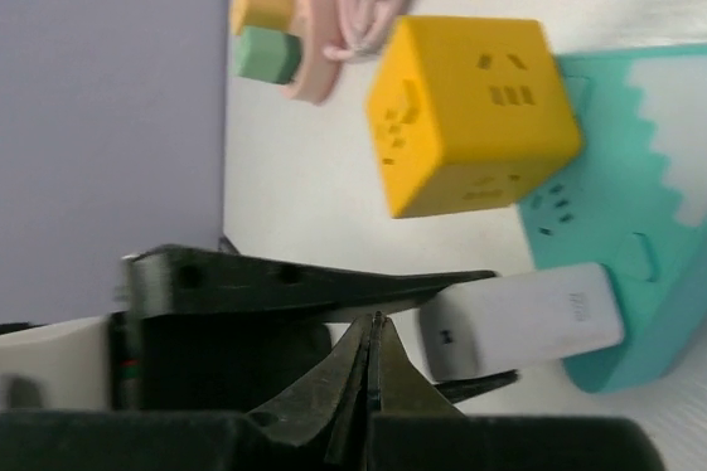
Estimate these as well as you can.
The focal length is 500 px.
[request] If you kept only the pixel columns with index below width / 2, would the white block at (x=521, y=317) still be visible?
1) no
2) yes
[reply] 1) no
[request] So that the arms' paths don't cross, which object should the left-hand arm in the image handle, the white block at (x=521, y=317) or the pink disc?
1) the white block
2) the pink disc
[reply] 2) the pink disc
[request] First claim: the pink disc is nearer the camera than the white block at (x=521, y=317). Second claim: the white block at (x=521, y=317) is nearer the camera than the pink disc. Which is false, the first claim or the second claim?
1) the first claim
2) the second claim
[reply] 1) the first claim
